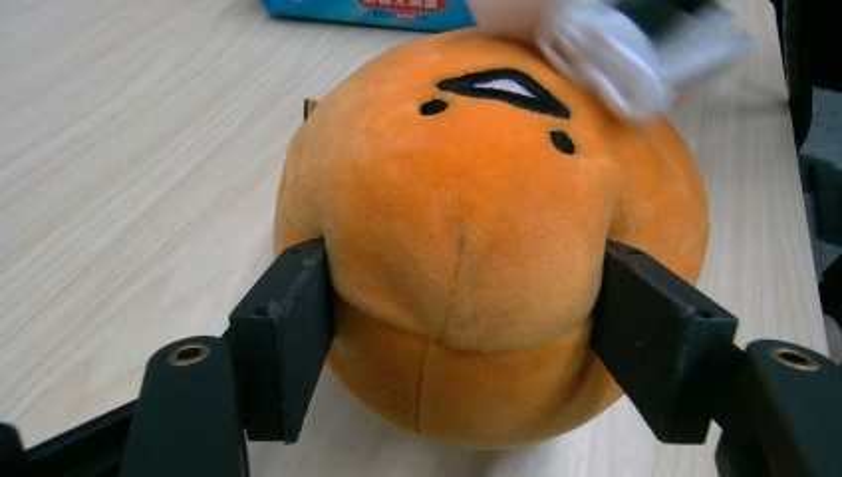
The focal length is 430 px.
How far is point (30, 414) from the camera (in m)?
0.143
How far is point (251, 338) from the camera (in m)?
0.066
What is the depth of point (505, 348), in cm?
7.8
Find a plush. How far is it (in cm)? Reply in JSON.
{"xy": [465, 179], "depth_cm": 7.5}
